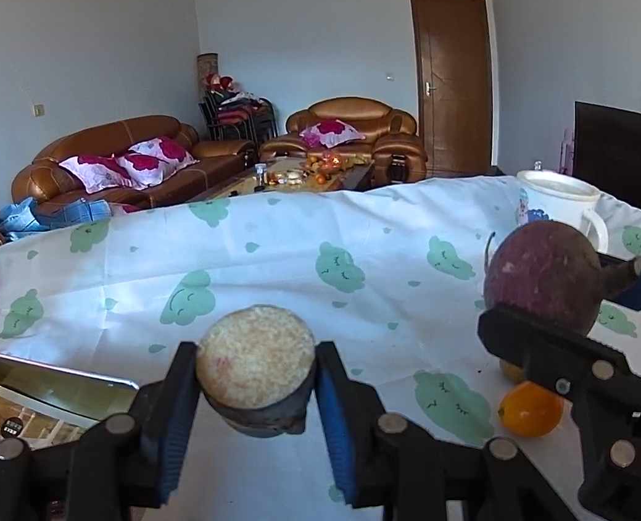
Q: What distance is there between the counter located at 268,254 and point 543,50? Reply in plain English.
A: The segment joining the counter located at 268,254 and point 543,50 has a length of 337 cm.
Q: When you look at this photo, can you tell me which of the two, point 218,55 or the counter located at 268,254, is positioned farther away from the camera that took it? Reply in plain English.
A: Between the counter located at 268,254 and point 218,55, the one that lies farther from the camera is point 218,55.
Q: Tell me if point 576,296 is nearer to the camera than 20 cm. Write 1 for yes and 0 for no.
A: 1
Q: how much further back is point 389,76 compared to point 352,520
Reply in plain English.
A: Relative to the camera, point 389,76 is deeper than point 352,520 by 367 cm.
